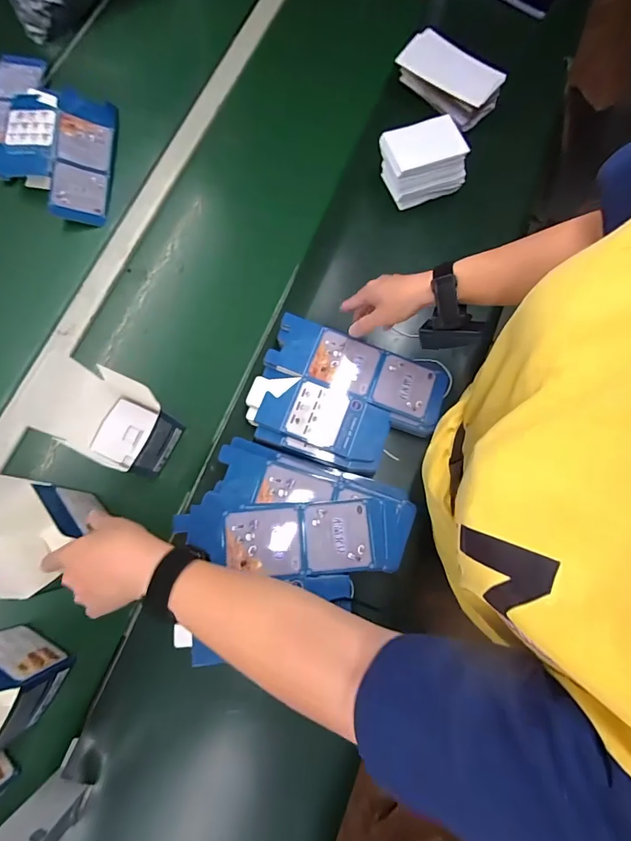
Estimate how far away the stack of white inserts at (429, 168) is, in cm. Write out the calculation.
Edges: (380, 176), (468, 146)
Real size ≈ 14.7 cm
Size in pixels = √((468 - 380)² + (176 - 146)²) = 93 px
Focal length ≈ 410 px
Distance from the camera = focal length × real size / size in pixels = 410 × 14.7 / 93 = 64.8 cm
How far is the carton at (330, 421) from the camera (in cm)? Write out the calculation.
Edges: (261, 401), (385, 444)
Real size ≈ 17.2 cm
Size in pixels = √((385 - 261)² + (444 - 401)²) = 131 px
Distance from the camera = focal length × real size / size in pixels = 410 × 17.2 / 131 = 53.8 cm
